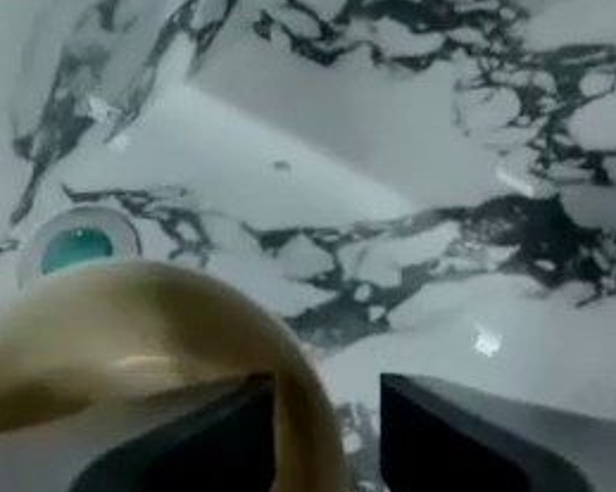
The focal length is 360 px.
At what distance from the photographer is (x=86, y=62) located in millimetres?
147

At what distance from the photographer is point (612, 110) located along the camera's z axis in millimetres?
153

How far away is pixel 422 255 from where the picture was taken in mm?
174

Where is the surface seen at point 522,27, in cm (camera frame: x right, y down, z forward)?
(11.3, -11.4, 14.9)

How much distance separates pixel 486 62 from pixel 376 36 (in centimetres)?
6.6

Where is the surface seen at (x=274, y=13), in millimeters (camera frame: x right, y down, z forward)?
(-23, -148, 200)

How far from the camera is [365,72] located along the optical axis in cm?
20.4

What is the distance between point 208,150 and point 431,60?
139 mm

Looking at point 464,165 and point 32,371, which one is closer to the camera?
point 32,371

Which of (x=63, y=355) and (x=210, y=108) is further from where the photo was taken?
(x=210, y=108)

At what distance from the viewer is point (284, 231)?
0.172 m

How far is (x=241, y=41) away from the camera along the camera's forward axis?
0.722 ft

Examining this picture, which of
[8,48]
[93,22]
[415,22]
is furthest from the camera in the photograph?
[415,22]

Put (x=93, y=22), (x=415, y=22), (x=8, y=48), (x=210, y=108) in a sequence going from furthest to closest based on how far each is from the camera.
(x=210, y=108)
(x=415, y=22)
(x=93, y=22)
(x=8, y=48)

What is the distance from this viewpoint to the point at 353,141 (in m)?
0.205

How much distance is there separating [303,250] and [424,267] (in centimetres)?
6.0

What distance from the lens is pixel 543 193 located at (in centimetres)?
20.2

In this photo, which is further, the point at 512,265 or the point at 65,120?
the point at 512,265

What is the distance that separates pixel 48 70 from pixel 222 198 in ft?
0.335

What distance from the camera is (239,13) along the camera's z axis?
0.681 feet

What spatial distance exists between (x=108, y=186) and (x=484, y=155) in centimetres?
21.9

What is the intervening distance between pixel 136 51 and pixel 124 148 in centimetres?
5.5

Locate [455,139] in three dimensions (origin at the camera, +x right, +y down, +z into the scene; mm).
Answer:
(93, -67, 208)
